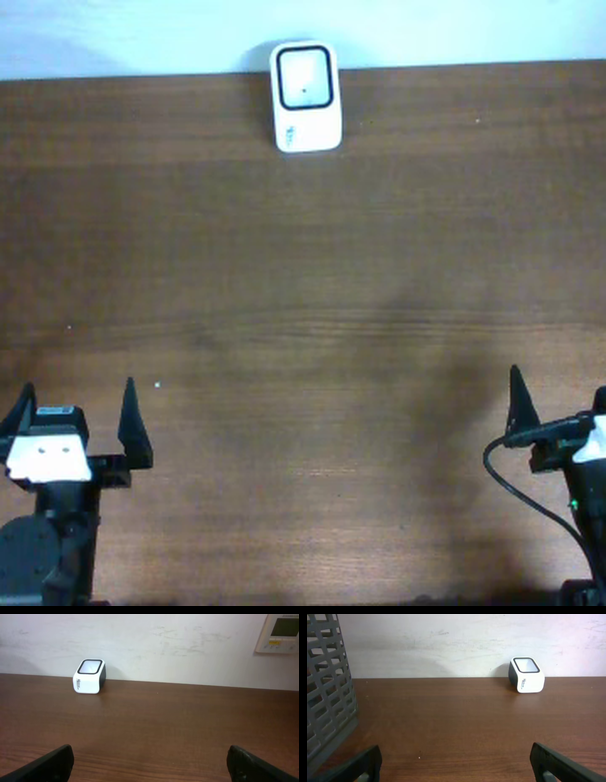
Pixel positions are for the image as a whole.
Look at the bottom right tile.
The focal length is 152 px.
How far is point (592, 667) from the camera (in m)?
0.613
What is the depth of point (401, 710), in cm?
42.5
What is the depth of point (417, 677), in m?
0.634
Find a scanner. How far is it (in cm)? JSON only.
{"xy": [526, 675], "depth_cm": 48.6}
